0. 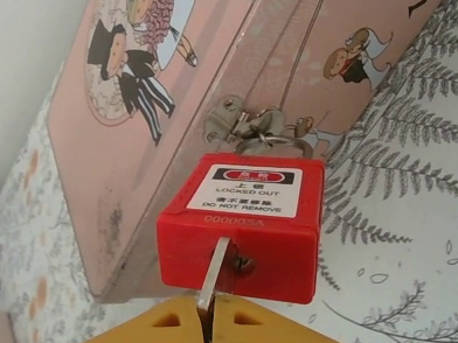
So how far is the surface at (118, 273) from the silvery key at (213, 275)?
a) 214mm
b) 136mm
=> b)
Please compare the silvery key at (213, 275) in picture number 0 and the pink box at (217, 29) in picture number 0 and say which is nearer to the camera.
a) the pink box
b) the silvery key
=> b)
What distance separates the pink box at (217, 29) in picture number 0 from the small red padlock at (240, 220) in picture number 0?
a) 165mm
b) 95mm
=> b)
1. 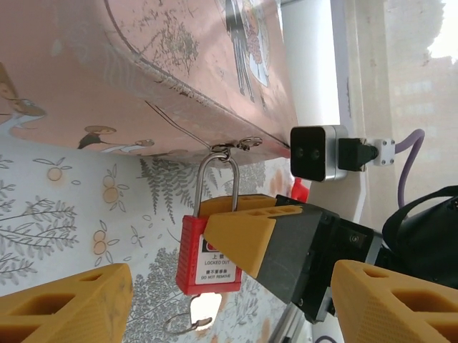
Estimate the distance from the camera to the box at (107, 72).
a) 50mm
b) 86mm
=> b)
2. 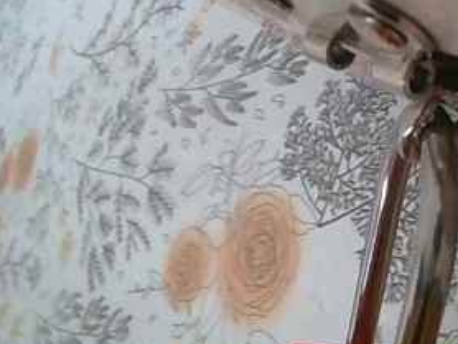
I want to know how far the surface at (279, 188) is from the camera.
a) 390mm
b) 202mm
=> b)
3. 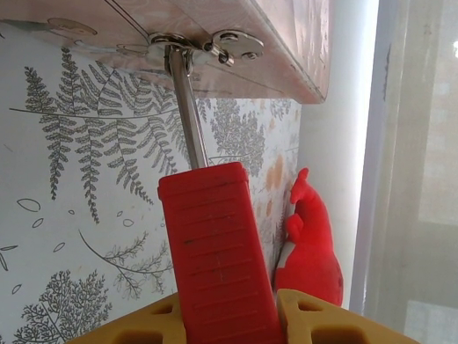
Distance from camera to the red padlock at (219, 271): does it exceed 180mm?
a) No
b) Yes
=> a)
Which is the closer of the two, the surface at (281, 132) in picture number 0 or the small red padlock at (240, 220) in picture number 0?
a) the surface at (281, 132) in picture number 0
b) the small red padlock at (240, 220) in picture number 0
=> b)
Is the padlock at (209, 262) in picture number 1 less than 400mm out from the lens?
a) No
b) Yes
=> b)
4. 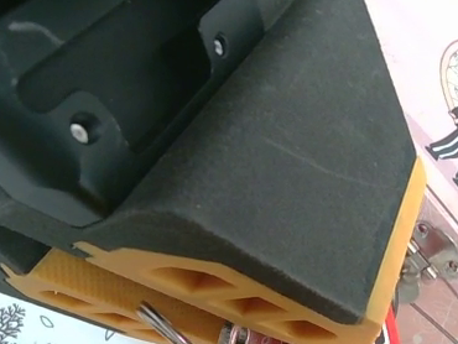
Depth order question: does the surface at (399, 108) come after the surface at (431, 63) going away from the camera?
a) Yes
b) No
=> b)
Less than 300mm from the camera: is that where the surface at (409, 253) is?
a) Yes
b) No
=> a)
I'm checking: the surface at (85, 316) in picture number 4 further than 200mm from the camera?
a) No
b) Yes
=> a)
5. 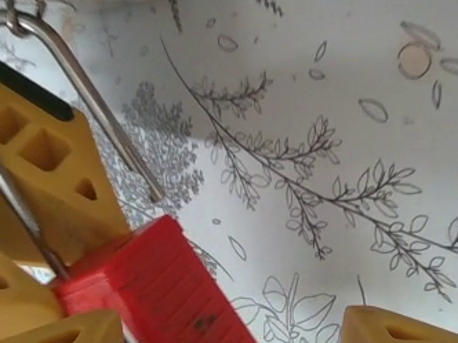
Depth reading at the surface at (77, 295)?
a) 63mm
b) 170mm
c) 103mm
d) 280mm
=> c)
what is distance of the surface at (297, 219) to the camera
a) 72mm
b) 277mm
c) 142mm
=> c)
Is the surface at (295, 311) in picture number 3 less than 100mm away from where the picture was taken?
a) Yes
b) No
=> a)
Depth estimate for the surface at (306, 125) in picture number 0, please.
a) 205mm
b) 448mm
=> a)
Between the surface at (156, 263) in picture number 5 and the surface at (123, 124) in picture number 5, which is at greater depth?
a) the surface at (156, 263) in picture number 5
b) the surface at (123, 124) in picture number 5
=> b)
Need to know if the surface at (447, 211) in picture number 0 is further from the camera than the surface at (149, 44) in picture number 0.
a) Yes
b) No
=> b)
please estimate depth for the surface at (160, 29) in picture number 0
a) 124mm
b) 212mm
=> b)
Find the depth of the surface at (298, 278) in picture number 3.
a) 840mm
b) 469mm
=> b)
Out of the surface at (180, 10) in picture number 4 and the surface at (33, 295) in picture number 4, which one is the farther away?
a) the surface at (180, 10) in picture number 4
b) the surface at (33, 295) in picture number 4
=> b)
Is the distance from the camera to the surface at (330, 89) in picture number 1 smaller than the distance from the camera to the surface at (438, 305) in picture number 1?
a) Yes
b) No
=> b)
